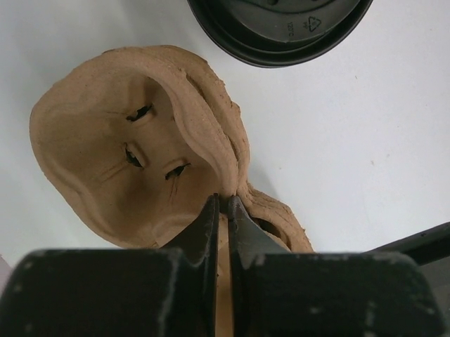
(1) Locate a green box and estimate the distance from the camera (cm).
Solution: The camera can't see the green box from here.
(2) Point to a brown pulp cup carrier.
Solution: (133, 140)
